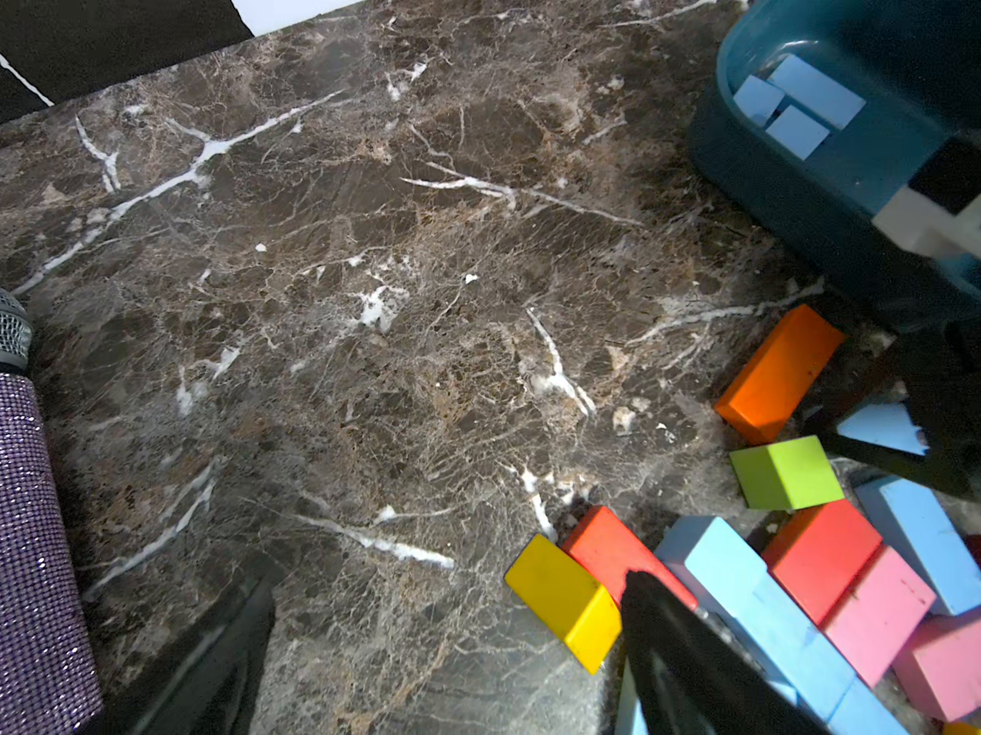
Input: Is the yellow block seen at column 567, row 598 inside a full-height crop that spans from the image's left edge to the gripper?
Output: no
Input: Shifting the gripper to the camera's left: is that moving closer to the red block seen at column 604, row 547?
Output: no
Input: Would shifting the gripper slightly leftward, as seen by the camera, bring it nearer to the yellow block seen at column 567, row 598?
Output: no
